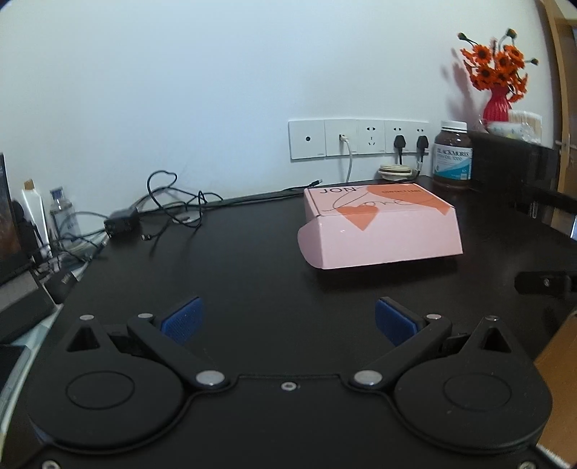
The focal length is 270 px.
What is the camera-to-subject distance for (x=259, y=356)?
0.612 ft

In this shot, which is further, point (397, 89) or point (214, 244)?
point (397, 89)

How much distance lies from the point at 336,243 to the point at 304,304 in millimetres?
71

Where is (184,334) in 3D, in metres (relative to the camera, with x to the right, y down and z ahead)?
(-0.048, 0.045, 0.111)

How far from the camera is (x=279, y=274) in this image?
0.956 feet

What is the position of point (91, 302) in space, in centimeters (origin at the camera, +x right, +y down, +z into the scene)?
(-23.1, 7.8, 24.7)

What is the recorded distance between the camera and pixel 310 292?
260 mm

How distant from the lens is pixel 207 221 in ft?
1.516

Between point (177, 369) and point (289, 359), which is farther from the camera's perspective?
point (289, 359)

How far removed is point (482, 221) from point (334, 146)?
0.376 meters

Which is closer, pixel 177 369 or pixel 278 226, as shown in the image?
pixel 177 369

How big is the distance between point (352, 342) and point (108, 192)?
594 mm

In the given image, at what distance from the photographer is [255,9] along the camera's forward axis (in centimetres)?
45.3

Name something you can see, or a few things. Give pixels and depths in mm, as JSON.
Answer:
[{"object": "pink box", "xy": [379, 231], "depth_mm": 274}]

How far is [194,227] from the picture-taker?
1.432ft

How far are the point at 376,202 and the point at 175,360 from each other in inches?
11.21

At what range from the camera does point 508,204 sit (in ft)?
1.493

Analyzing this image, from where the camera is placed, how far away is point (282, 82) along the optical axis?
53.7 centimetres
